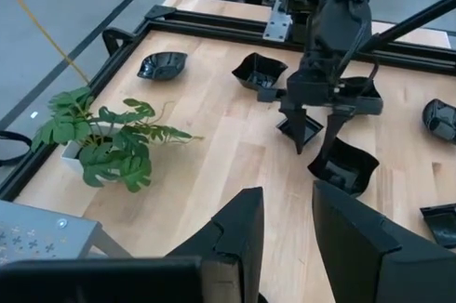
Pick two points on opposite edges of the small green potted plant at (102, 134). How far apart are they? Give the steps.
Real size ≈ 15.6 cm
Edges: (49, 102), (150, 164)
Apparent size = sqrt((150 - 49)^2 + (164 - 102)^2) = 119 px
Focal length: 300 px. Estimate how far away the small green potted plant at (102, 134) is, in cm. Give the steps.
Depth = focal length * real size / apparent size = 300 * 15.6 / 119 = 39.3 cm
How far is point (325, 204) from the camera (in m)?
0.09
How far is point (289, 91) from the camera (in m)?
0.40
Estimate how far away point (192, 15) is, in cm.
75.7
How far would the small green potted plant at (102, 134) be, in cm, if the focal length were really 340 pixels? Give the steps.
Depth = focal length * real size / apparent size = 340 * 15.6 / 119 = 44.6 cm
